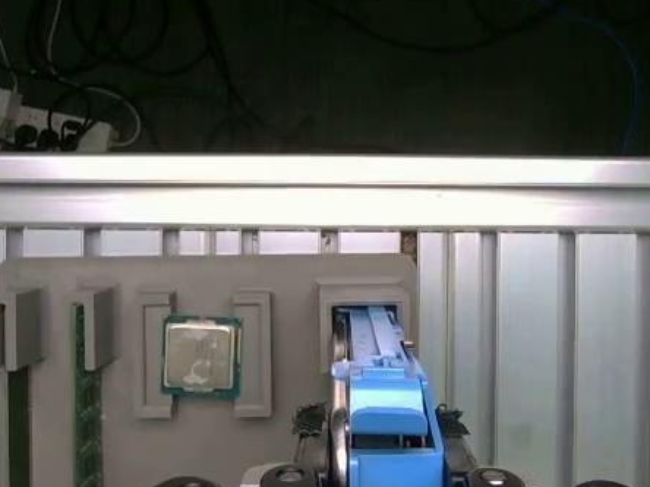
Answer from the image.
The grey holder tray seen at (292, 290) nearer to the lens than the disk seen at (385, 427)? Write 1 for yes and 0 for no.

0

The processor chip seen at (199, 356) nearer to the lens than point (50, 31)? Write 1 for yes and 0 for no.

1

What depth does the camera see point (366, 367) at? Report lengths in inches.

6.3 in or so.

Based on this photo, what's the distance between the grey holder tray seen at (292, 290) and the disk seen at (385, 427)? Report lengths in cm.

About 15.2 cm apart.

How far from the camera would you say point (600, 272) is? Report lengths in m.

0.289 m.

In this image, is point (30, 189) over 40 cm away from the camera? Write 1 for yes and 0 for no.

0

